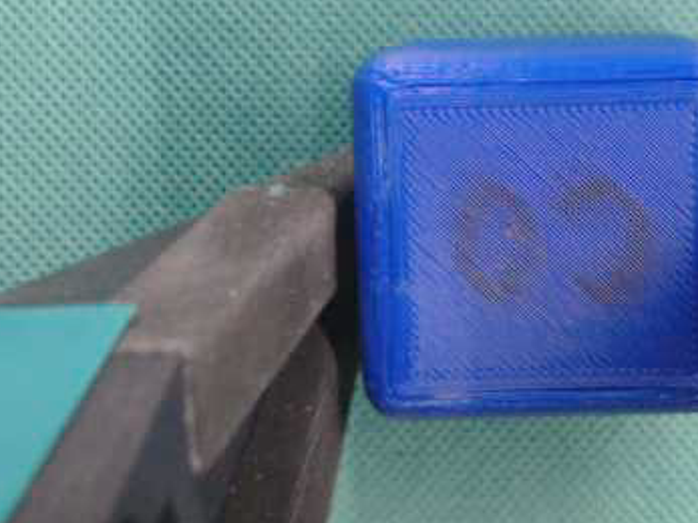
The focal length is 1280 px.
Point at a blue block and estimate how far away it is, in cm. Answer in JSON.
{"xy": [550, 184], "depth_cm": 12.8}
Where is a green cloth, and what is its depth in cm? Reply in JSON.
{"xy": [550, 489], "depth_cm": 17.5}
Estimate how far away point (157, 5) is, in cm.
16.7
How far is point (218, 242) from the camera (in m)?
0.119
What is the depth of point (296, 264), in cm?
12.1
